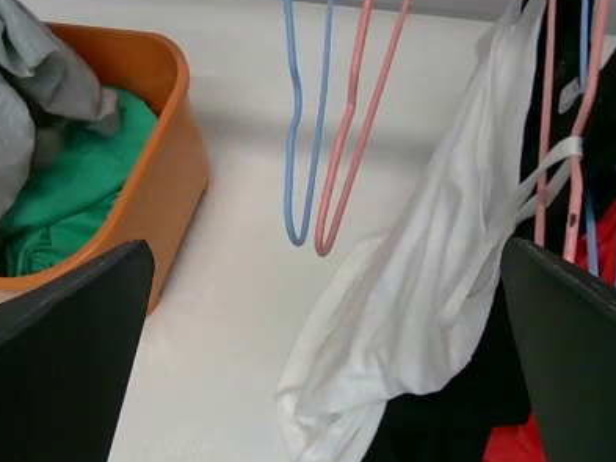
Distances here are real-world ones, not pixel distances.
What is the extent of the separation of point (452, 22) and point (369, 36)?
0.11 meters

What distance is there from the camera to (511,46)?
41.6 cm

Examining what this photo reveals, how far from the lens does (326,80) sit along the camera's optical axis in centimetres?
73.1

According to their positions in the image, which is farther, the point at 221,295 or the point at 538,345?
the point at 221,295

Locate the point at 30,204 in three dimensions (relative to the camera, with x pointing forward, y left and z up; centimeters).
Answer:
(59.6, 26.7, 2.6)

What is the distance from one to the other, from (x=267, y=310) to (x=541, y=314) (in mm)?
487

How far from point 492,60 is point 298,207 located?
0.29 m

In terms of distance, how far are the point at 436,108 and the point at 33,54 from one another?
0.43 m

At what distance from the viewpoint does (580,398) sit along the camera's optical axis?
0.351ft

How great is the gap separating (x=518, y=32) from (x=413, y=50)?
350 mm

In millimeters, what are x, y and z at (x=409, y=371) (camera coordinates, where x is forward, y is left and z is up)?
(430, -71, -97)

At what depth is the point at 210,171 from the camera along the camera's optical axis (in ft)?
2.28

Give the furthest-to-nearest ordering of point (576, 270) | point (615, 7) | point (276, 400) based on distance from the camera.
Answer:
point (615, 7)
point (276, 400)
point (576, 270)

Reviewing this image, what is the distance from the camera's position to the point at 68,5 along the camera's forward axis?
2.908ft

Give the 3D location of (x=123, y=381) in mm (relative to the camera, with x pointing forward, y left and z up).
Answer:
(137, 40, -33)

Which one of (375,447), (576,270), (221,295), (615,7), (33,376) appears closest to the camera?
(33,376)

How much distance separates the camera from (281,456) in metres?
0.53

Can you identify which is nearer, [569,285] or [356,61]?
[569,285]

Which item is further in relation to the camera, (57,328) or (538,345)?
(538,345)

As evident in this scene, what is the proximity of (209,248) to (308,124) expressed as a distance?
0.19 m

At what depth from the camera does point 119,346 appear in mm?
135

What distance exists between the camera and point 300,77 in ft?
2.46

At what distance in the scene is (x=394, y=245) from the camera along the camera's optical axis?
0.48 metres
